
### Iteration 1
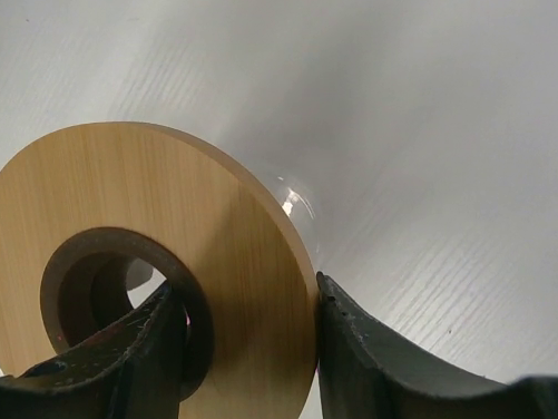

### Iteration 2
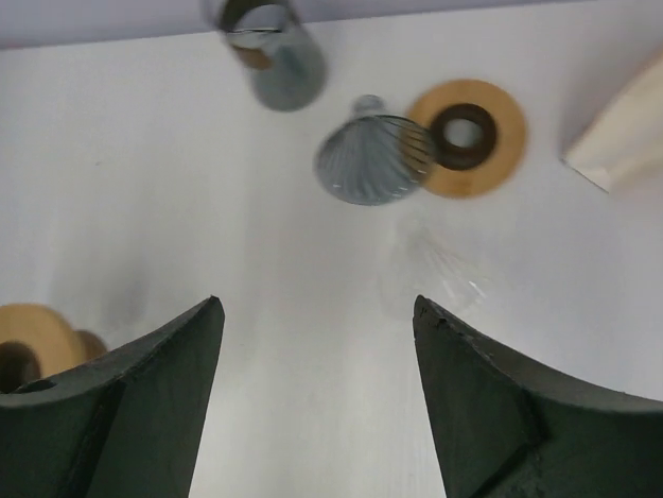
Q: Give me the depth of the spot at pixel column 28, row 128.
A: about 52.6cm
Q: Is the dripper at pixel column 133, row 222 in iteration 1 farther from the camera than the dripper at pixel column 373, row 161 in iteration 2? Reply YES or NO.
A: NO
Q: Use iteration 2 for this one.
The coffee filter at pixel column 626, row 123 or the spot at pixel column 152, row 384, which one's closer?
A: the spot at pixel column 152, row 384
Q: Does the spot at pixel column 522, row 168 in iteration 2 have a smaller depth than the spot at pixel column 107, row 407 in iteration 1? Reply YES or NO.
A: NO
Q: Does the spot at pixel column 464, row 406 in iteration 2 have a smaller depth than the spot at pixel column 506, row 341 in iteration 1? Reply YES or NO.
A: YES
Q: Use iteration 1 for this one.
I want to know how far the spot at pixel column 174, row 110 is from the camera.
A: about 27.9cm
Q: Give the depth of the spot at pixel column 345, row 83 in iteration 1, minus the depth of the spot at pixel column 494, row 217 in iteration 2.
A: -14.5cm
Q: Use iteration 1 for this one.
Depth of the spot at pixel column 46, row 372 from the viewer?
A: about 6.7cm
